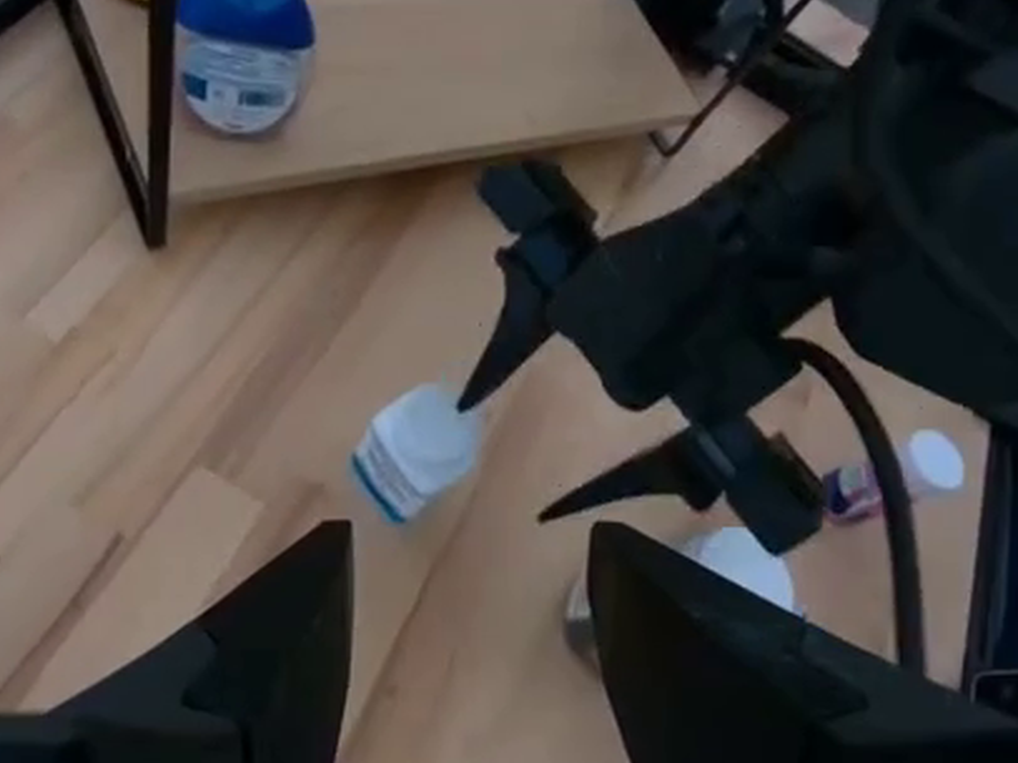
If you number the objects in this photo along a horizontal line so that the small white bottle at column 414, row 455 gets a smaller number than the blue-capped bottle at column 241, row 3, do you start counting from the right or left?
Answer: right
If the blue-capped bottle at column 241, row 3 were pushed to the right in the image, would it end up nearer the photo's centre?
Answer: yes
